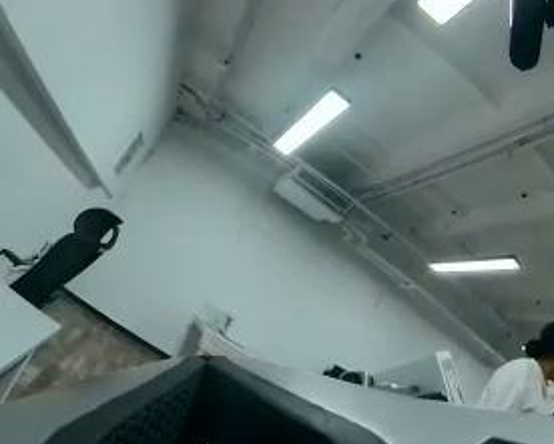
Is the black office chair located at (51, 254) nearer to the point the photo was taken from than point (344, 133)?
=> Yes
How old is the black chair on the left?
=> The photo can't tell its age.
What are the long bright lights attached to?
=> The long bright lights are on the ceiling.
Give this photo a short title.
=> Tilted view of a white-walled office
